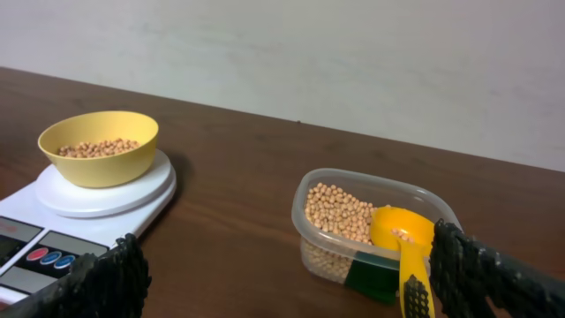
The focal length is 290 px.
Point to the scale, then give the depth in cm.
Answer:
(98,199), 29.5 cm

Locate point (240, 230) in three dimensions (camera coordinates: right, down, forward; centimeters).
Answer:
(-4.6, 8.4, 33.3)

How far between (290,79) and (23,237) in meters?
0.475

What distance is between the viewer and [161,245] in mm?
302

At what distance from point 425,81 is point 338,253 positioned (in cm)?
44.1

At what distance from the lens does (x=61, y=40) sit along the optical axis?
25.13 inches

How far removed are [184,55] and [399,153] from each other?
1.576ft

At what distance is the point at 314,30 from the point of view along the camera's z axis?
53.5 cm

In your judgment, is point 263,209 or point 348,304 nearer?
point 348,304

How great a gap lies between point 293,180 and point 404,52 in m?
0.324

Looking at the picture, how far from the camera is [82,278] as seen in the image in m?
0.070

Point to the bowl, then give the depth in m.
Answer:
(100,146), 0.353 m

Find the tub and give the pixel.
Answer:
(371,222)

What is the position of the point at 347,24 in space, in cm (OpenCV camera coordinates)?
(12.3, -24.3, 52.0)

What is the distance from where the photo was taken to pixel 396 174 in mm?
482

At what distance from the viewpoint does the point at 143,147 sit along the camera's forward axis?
0.307 m

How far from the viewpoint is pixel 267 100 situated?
24.23 inches

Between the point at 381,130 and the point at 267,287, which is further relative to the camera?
the point at 381,130

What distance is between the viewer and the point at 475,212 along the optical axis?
0.414 meters

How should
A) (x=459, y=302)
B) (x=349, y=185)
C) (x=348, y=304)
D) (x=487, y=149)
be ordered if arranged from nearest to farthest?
(x=459, y=302) → (x=348, y=304) → (x=349, y=185) → (x=487, y=149)
